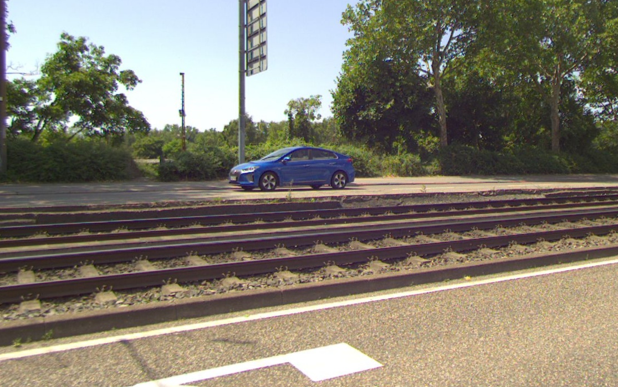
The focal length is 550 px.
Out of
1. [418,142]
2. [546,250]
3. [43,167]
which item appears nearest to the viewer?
[546,250]

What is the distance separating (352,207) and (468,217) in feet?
10.3

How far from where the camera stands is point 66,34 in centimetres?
2819

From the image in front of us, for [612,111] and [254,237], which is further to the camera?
[612,111]

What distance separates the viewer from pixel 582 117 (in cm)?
3672

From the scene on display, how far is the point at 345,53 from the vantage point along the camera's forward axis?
33.6m

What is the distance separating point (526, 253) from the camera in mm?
6939

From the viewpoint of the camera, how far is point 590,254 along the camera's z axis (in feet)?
24.7

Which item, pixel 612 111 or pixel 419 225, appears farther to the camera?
pixel 612 111

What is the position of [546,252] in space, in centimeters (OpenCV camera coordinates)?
(314, 74, 712)

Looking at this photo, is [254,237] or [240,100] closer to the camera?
[254,237]

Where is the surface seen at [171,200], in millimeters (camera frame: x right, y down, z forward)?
(-2837, 131, 11532)

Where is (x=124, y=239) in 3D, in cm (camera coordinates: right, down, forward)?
(-259, 61, 795)

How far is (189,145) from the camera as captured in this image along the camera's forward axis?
82.3 ft

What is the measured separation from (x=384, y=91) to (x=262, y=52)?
421 inches

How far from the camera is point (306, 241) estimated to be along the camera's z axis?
856 centimetres

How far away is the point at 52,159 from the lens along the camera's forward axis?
20.6 m

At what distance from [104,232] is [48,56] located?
891 inches

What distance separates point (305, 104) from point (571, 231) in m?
25.4

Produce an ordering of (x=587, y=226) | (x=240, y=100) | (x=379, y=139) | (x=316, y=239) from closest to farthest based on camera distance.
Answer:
1. (x=316, y=239)
2. (x=587, y=226)
3. (x=240, y=100)
4. (x=379, y=139)

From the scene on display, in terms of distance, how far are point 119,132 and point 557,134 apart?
29318 millimetres

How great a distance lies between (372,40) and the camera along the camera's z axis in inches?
1275

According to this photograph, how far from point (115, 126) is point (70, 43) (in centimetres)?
484
